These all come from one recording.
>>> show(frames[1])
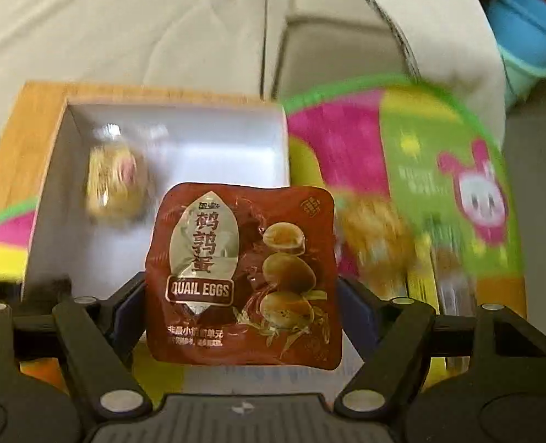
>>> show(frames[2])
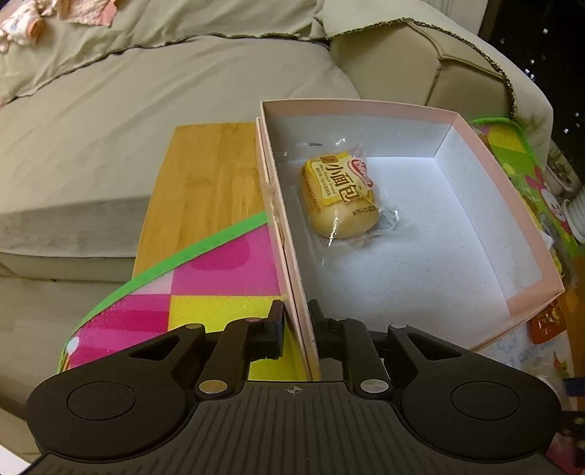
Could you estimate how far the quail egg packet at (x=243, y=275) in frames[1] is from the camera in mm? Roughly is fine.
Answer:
119
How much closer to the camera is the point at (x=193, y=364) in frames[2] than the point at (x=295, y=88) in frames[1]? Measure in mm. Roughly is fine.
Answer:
351
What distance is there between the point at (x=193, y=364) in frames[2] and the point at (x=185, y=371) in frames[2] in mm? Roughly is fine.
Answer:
5
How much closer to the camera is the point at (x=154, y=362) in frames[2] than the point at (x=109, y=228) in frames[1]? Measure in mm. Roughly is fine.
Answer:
271
